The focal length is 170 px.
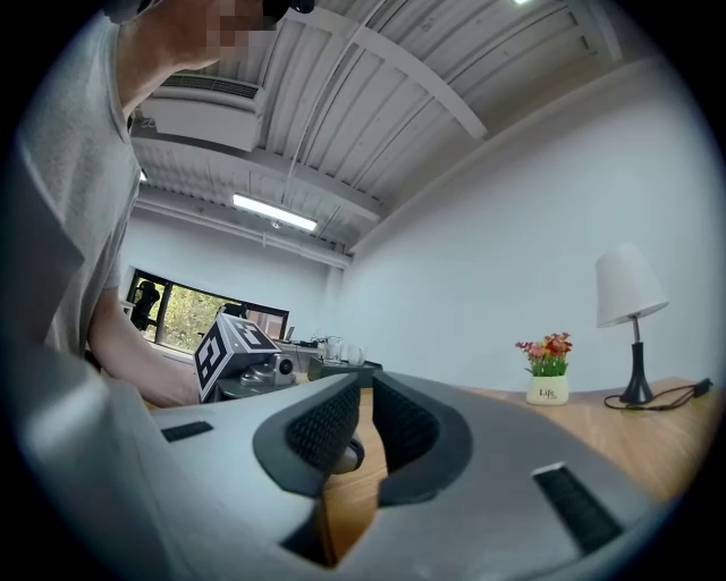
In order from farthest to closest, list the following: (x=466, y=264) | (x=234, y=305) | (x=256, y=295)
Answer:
(x=256, y=295) → (x=234, y=305) → (x=466, y=264)

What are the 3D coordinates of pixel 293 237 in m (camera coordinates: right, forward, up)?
(-1.302, 2.962, 0.937)

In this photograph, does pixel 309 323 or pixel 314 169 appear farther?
pixel 309 323

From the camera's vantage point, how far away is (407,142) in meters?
1.457

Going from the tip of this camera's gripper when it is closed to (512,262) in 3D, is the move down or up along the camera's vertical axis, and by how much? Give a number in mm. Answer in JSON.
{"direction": "up", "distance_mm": 213}

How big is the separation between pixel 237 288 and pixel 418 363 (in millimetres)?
3345

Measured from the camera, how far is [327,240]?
142.52 inches

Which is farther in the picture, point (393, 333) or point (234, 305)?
point (234, 305)

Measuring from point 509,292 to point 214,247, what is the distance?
4337 mm

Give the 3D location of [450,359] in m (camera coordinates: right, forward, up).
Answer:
(0.637, 1.118, -0.517)

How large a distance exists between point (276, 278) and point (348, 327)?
72.39 inches

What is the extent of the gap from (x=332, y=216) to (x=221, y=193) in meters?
2.074

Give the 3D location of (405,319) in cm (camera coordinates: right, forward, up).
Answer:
(41.8, 166.7, -31.1)

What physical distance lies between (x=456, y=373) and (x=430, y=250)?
3.580 feet

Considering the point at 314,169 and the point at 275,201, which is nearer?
the point at 314,169

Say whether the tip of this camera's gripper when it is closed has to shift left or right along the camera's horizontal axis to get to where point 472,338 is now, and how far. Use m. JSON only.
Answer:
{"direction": "right", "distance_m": 0.738}

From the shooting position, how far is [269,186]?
7.361 ft

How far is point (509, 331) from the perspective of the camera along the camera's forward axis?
803 mm

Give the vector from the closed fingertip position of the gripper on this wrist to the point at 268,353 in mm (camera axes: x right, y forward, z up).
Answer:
(-100, 65, -20)

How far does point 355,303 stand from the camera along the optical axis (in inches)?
106.17

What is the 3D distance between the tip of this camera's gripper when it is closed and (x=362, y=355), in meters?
0.553

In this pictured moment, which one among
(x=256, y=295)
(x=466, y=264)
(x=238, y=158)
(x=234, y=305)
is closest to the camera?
(x=466, y=264)

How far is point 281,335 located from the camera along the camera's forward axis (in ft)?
10.774

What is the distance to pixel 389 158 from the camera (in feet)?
5.497

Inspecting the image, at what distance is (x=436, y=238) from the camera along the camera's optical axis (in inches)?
59.21

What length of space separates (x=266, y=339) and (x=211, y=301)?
3.704 m

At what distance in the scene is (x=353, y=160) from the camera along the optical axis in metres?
1.770
